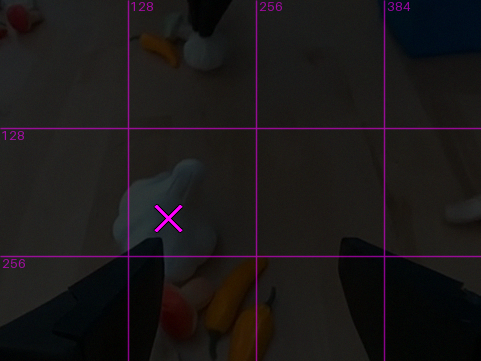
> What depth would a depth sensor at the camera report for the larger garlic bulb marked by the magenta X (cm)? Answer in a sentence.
The depth is 20.3 cm.
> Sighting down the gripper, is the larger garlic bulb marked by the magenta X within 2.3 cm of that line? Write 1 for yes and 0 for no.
0
